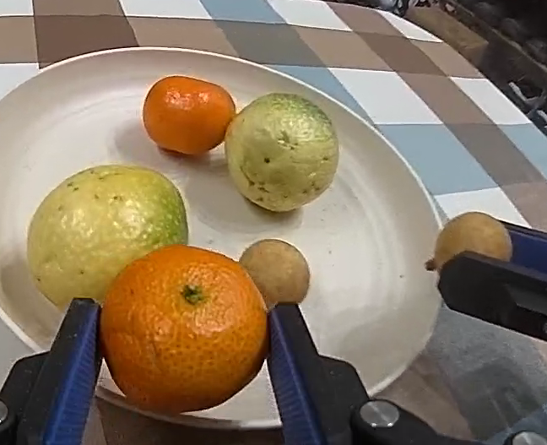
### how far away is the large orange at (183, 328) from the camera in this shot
It's roughly 12.0 centimeters from the lens.

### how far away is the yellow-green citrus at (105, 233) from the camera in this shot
It's roughly 15.7 centimeters from the lens.

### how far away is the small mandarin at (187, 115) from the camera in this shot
It's roughly 24.4 centimeters from the lens.

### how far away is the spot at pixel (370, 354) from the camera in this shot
It's roughly 20.7 centimeters from the lens.

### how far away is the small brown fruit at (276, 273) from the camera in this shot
It's roughly 19.9 centimeters from the lens.

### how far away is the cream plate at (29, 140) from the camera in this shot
It's roughly 23.0 centimeters from the lens.

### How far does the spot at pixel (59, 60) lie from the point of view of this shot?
Close to 30.9 centimeters.

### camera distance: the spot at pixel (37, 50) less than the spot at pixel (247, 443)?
No.

